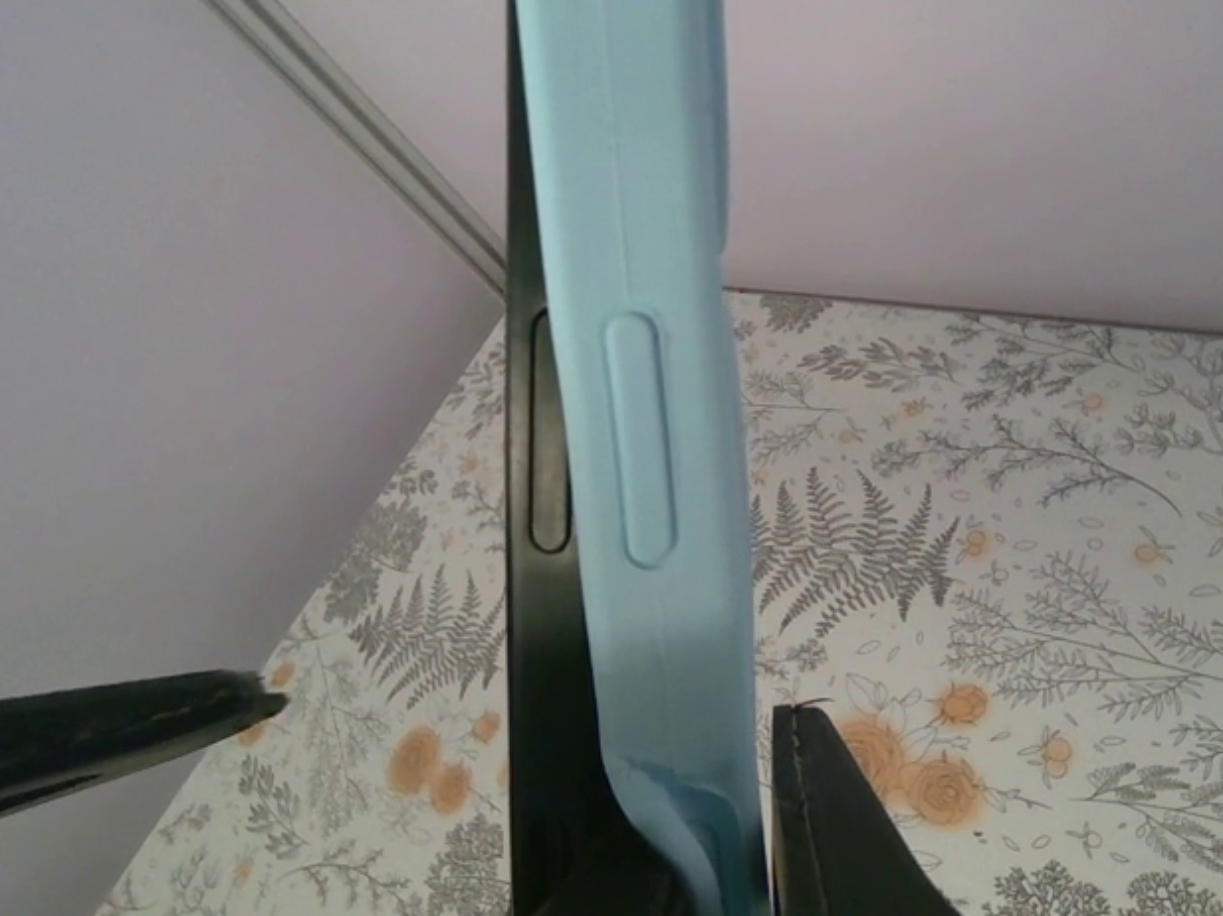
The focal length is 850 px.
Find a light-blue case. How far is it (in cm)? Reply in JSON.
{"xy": [623, 34], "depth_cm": 5.3}
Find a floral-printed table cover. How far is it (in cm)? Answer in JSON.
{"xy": [1160, 562], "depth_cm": 37.8}
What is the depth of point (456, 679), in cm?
54.3
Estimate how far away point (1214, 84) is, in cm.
31.6
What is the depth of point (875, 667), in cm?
41.5
